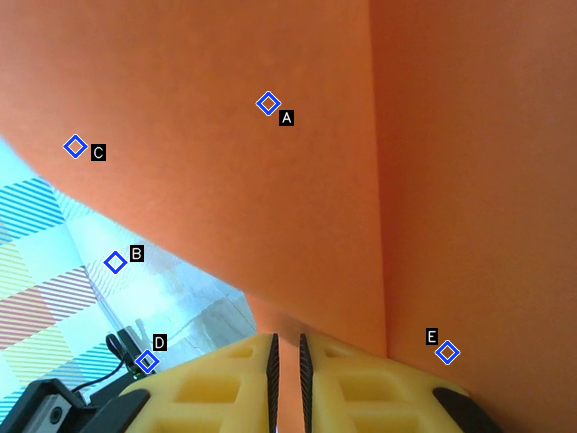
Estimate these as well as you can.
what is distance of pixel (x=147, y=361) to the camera 42.7 cm
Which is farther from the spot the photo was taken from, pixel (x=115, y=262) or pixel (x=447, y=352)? pixel (x=115, y=262)
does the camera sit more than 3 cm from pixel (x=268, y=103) yep
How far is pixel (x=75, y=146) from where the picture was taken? 6.9 cm
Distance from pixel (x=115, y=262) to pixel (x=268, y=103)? 30.2 cm
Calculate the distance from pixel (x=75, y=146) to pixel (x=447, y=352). 8.0 cm
